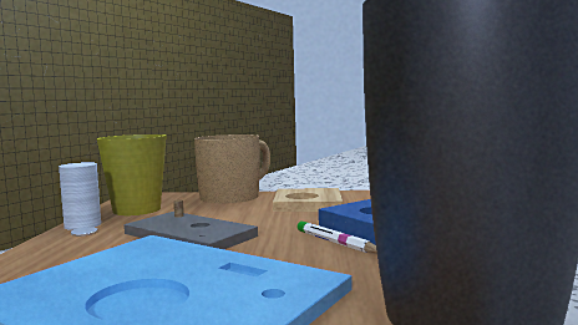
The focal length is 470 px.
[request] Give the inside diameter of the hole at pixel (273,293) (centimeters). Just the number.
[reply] 1.3
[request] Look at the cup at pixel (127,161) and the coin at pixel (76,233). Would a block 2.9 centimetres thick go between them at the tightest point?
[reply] Yes
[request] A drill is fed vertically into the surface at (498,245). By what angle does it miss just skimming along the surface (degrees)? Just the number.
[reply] 5
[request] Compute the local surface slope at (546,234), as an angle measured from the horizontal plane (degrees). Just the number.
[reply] 85
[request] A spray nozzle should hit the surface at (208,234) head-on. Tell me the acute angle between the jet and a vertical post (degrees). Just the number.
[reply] 1
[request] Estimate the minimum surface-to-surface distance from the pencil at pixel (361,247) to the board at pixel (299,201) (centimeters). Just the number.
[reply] 6.8
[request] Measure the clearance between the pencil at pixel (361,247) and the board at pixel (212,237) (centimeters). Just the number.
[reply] 3.4
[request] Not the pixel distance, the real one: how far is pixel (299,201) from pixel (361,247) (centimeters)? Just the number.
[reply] 13.9
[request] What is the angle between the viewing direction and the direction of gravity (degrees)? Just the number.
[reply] 82
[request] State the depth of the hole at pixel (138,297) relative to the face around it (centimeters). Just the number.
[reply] 0.5
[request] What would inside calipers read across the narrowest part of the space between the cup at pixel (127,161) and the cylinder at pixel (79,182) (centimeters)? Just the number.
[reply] 1.9
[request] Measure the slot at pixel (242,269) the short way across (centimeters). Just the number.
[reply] 1.2
